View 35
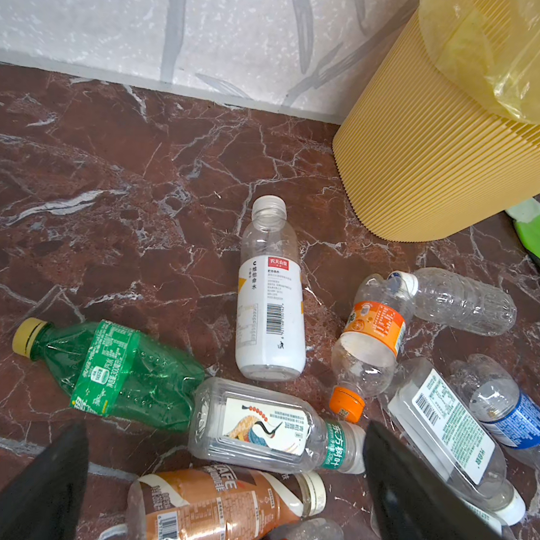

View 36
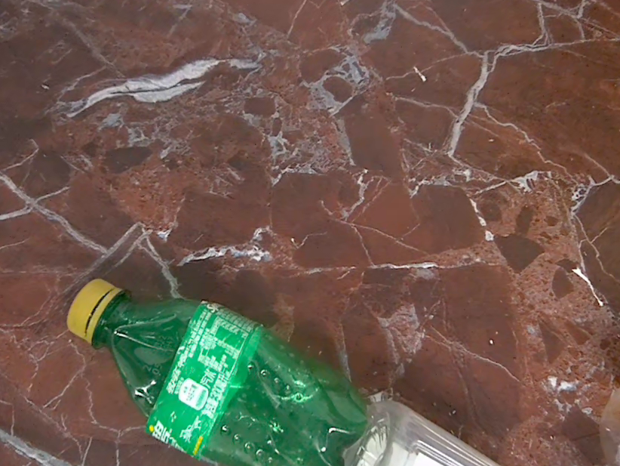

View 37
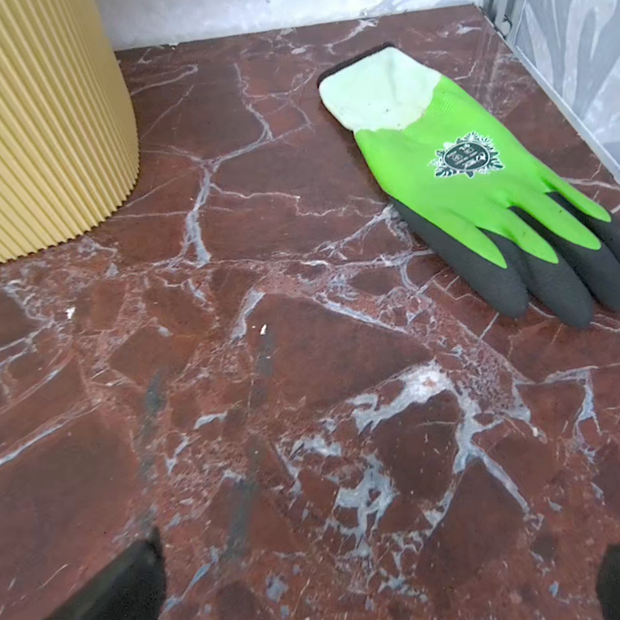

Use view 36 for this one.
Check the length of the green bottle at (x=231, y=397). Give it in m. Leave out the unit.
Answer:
0.152
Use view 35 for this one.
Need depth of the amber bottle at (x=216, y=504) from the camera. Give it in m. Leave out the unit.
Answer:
0.236
